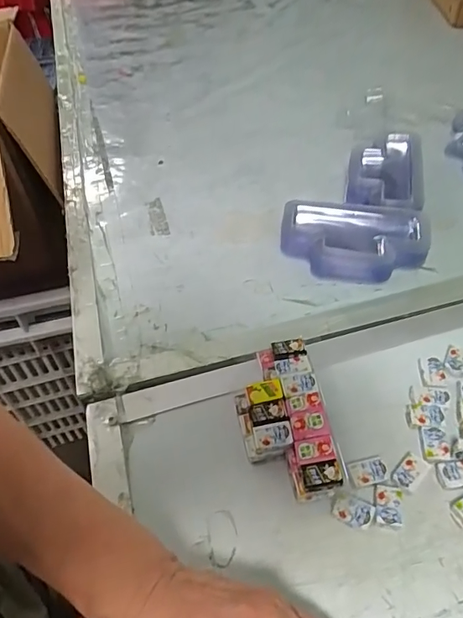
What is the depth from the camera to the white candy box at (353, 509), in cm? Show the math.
Edges: (332, 502), (372, 521)
True size across the line of sight ≈ 2.9 cm
Apparent size = sqrt((372 - 332)^2 + (521 - 502)^2) = 44 px
Focal length ≈ 480 px
Depth = focal length * true size / apparent size = 480 * 2.9 / 44 = 31.6 cm
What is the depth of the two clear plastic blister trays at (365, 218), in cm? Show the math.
Edges: (281, 223), (429, 224)
True size across the line of sight ≈ 15.9 cm
Apparent size = sqrt((429 - 281)^2 + (224 - 223)^2) = 148 px
Depth = focal length * true size / apparent size = 480 * 15.9 / 148 = 51.6 cm
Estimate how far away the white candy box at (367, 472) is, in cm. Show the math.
Edges: (349, 477), (386, 467)
True size across the line of sight ≈ 2.7 cm
Apparent size = sqrt((386 - 349)^2 + (477 - 467)^2) = 38 px
Depth = focal length * true size / apparent size = 480 * 2.7 / 38 = 34.1 cm
